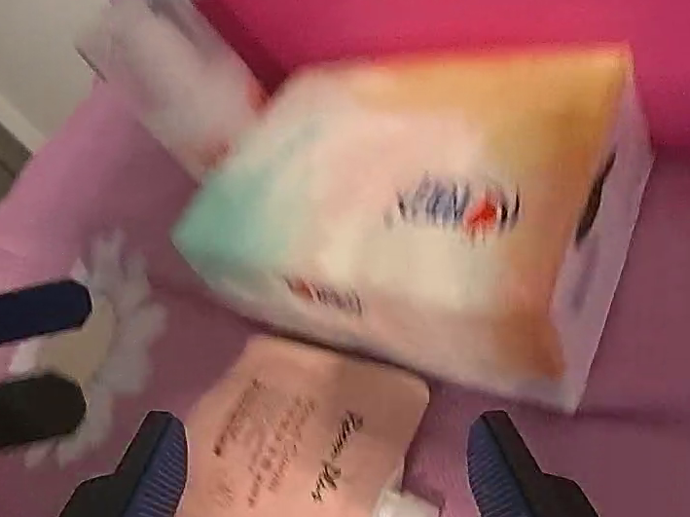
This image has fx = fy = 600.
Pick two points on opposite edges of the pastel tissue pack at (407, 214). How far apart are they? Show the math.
Actual size ≈ 9.2 cm
Opposite edges: (367, 353), (455, 54)
Size in the image = √((455 − 367)² + (353 − 54)²) = 312 px
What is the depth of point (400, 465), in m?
0.16
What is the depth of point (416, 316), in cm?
13.7
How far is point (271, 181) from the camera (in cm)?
17.3
